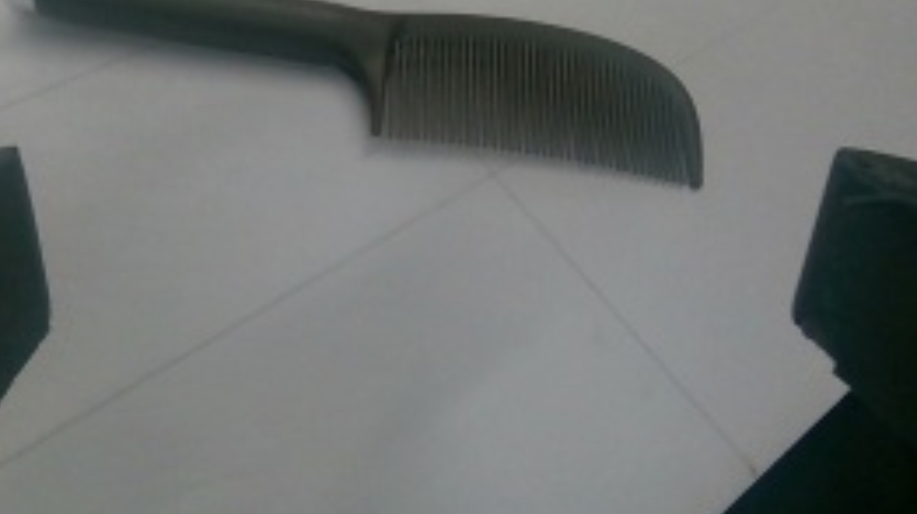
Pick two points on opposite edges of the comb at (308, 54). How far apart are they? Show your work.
Real span ≈ 20.5 cm
Endpoints: (41, 11), (693, 118)
Apparent span = √((693 - 41)² + (118 - 11)²) = 661 px
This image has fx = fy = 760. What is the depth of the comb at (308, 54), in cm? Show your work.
Depth = focal length · real span / apparent span = 760 · 20.5 / 661 = 23.6 cm
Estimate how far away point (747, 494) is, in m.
0.190
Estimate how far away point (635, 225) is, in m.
0.224
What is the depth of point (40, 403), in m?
0.177
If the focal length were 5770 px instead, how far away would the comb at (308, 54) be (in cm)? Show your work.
Depth = focal length · real span / apparent span = 5770 · 20.5 / 661 = 178.9 cm
